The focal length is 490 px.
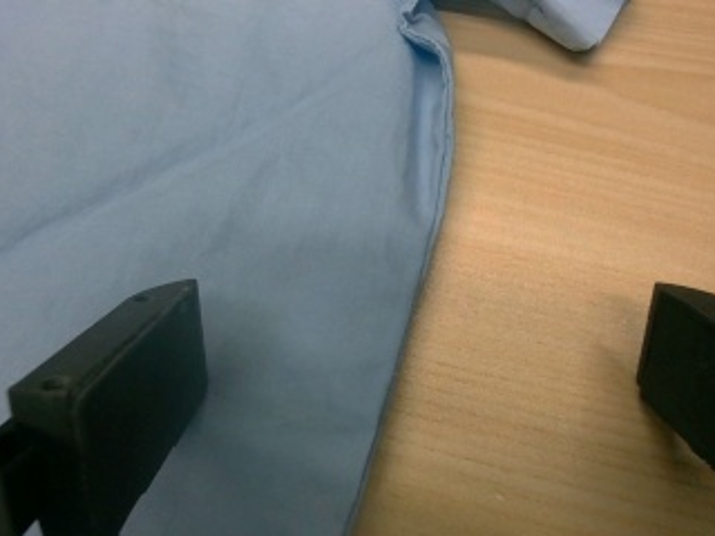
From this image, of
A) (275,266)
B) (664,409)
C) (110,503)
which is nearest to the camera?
(110,503)

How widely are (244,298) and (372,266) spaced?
3.0cm

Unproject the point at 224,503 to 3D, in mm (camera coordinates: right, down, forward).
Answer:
(-23, 41, 85)

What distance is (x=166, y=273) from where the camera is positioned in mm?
114

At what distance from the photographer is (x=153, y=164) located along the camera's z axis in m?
0.128

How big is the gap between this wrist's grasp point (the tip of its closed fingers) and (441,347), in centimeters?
1.3

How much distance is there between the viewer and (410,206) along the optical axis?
118 mm

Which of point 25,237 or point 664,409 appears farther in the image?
point 25,237

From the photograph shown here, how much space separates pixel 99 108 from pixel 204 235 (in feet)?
0.183

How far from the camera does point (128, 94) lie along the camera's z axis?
140 millimetres

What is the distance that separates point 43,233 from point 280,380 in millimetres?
71

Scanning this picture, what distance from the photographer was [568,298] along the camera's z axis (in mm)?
108

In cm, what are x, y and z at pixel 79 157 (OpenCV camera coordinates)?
(-7.3, -2.9, 13.0)

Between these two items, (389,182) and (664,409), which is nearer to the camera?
(664,409)

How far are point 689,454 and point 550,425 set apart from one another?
0.027m

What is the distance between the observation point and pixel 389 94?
0.134m

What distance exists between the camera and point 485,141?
0.422 ft

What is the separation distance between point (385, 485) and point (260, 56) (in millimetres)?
121

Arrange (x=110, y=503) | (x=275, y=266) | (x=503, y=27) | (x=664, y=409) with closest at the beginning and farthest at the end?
(x=110, y=503) < (x=664, y=409) < (x=275, y=266) < (x=503, y=27)

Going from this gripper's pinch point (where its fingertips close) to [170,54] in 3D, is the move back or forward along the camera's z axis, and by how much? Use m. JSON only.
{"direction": "forward", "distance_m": 0.035}

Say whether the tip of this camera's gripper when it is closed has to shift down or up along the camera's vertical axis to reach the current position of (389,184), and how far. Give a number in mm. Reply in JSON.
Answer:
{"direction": "up", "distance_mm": 29}

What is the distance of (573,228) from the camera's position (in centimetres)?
11.6

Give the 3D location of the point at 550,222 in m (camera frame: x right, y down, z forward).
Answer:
(0.047, -0.011, 0.117)

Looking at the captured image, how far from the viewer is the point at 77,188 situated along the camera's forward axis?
0.126 m

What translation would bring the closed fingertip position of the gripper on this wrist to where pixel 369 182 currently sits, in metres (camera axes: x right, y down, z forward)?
(-0.010, -0.030, 0.010)

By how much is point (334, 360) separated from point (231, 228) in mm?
42

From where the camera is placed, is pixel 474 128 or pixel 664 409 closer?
pixel 664 409
